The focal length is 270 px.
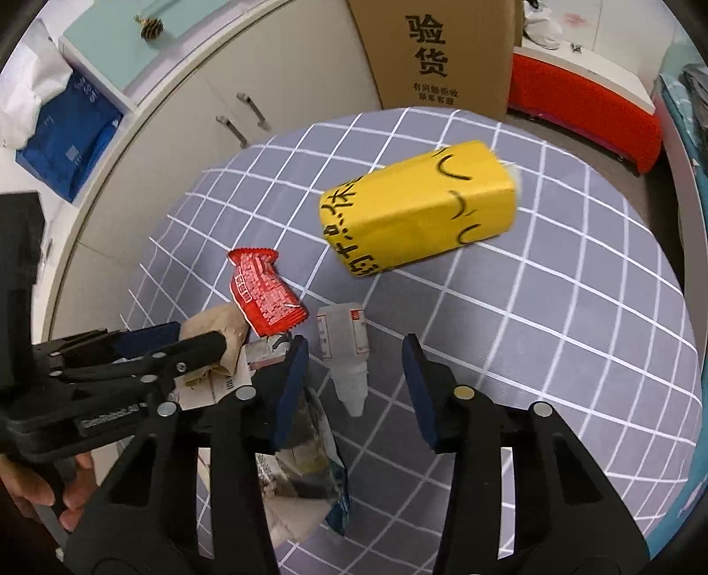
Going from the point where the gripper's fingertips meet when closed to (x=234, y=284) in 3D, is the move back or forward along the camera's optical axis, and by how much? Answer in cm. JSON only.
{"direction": "forward", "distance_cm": 3.4}

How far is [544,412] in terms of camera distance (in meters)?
0.06

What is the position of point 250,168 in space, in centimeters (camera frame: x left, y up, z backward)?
(9.7, 9.6, -22.5)

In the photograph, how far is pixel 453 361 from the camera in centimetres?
13.2

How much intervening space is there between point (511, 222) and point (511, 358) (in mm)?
71

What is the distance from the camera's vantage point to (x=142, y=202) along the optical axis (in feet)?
1.23

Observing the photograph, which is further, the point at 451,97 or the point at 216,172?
the point at 451,97

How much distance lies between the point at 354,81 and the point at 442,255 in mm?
847

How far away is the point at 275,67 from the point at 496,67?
0.59 meters

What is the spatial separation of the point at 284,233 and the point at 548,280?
174 millimetres

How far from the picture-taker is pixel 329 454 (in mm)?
118

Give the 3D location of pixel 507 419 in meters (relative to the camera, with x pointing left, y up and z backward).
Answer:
(-0.046, -0.045, -0.064)

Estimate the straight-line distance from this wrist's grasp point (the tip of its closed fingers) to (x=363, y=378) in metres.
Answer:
0.02

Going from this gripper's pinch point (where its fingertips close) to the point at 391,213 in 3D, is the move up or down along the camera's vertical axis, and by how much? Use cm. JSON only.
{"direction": "up", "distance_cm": 6.2}

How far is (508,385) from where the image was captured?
0.389 ft

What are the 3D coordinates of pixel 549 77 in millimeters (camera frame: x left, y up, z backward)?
(-740, 749, -636)

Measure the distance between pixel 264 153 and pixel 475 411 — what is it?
25.0cm

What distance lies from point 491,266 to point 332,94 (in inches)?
30.57

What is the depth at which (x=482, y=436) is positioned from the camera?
0.186 ft

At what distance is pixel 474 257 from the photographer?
14.6 cm

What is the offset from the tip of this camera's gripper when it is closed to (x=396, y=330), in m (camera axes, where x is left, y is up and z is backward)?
(-0.021, 0.005, -0.017)

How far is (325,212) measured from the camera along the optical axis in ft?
0.42

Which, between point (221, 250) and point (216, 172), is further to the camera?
point (216, 172)

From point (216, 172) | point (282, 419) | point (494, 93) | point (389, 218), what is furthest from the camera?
point (494, 93)

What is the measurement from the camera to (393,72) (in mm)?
718

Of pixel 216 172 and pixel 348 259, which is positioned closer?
pixel 348 259

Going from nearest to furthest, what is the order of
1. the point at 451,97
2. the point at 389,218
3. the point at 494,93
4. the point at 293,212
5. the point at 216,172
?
the point at 389,218 → the point at 293,212 → the point at 216,172 → the point at 494,93 → the point at 451,97
